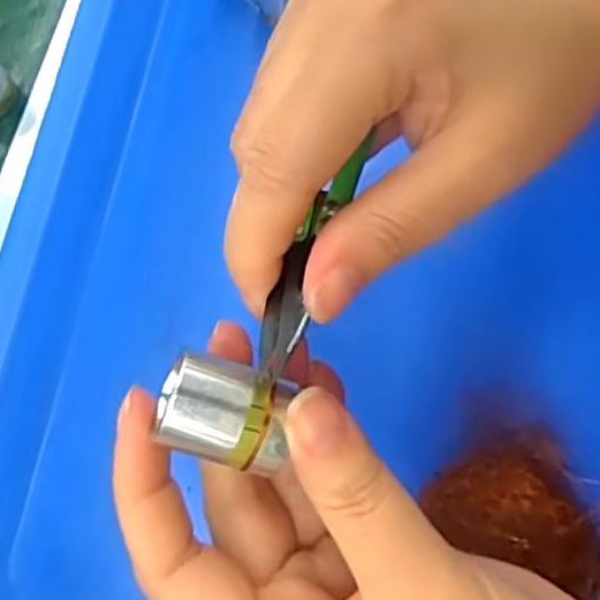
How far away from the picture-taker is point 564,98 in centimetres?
17.7

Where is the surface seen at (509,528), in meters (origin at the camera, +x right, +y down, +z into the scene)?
(0.065, 0.069, 0.250)

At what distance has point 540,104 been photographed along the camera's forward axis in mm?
173

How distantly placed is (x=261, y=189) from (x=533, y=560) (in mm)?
155

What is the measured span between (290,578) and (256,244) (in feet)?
0.27

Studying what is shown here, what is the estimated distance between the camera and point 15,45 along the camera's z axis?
32.5 centimetres

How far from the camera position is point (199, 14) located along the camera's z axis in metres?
0.31

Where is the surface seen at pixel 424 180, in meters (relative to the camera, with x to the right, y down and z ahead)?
(0.028, -0.028, 0.170)

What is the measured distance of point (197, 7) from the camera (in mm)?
312

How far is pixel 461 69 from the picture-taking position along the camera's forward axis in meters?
0.17

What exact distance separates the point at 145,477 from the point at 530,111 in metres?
0.12

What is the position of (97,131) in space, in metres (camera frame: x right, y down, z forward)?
(-0.087, -0.073, 0.317)

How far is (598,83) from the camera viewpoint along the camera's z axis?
18.7cm

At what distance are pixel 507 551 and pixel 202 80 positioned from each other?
8.42 inches

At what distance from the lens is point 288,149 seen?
16.3 centimetres

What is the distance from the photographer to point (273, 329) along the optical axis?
0.19m
